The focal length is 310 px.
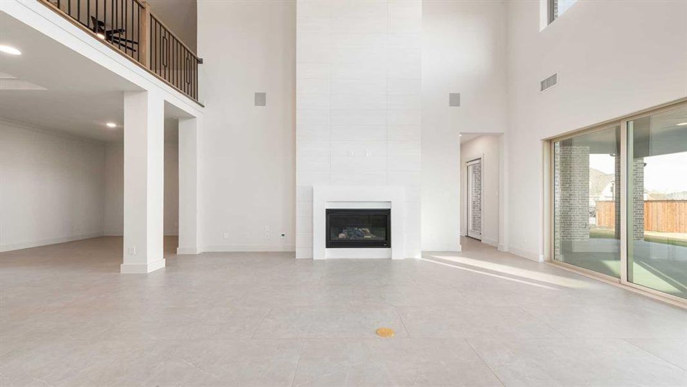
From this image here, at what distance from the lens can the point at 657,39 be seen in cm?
337

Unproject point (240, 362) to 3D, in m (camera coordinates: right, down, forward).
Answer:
(-0.68, 1.11, 2.04)

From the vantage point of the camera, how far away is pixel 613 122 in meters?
4.07

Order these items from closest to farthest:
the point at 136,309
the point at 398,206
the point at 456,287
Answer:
the point at 136,309, the point at 456,287, the point at 398,206

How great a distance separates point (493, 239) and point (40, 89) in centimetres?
856

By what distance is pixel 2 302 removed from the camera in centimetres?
326

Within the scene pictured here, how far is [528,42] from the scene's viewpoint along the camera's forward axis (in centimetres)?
578

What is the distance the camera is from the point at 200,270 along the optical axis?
4.64 meters

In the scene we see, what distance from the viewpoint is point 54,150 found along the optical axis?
24.7ft

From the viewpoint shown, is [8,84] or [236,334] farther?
[8,84]

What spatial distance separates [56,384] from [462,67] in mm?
7299

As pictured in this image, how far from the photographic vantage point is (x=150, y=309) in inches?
118

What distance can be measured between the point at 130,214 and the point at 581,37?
23.1 feet

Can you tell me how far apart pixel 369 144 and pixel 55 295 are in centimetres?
484

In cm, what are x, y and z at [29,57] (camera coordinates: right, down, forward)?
(-339, -146, 334)

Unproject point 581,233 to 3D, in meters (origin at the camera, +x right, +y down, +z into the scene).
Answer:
(3.63, 0.62, 4.74)

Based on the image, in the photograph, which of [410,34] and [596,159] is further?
[410,34]

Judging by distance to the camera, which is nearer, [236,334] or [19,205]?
[236,334]

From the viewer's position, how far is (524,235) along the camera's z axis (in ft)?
19.2

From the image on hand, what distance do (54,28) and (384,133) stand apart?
4.52m

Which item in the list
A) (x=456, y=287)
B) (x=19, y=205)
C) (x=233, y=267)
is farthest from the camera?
(x=19, y=205)

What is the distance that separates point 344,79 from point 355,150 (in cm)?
135

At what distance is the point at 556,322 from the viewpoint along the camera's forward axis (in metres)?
2.73
